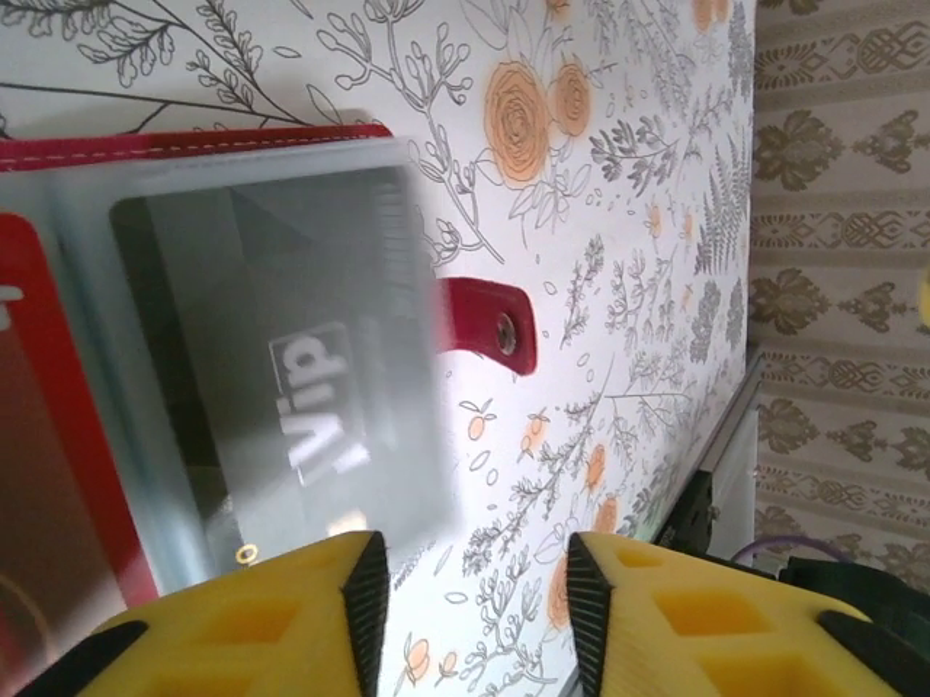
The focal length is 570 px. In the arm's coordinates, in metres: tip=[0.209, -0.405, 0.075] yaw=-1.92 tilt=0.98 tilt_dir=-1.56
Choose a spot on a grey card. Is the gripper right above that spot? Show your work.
Grey card: at (291, 365)
Where the gripper would land: (309, 496)
Offset right in the picture ≈ -0.003 m
Offset up in the picture ≈ 0.029 m
Picture right, in the arm's axes = (cos(yaw), sin(yaw)) = (cos(-1.92), sin(-1.92)) = (-0.342, -0.940)
Picture up, in the arm's axes = (-sin(yaw), cos(yaw)) = (0.940, -0.342)
Move = offset right × picture right + offset up × picture up = -0.003 × (-0.342, -0.940) + 0.029 × (0.940, -0.342) = (0.028, -0.007) m
Target = tip + move = (0.209, -0.405) + (0.028, -0.007) = (0.237, -0.412) m
Length of the move = √(0.028² + (-0.007)²) = 0.029 m
Lined up (within 0.02 m)? 0.029 ≥ 0.02, so no
